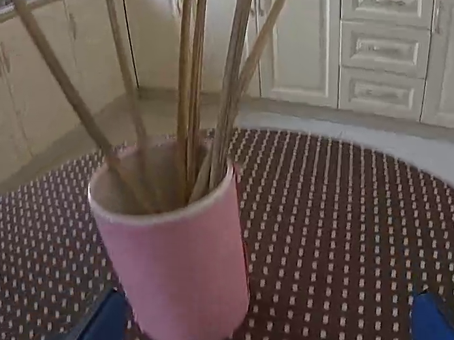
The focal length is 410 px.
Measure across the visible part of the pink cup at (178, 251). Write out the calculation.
Real span ≈ 6.6 cm
Opposite edges: (111, 260), (243, 244)
Span in the image = √((243 - 111)² + (260 - 244)²) = 133 px
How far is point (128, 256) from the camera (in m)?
0.173
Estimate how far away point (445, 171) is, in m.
1.401
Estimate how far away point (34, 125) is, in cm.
142.5
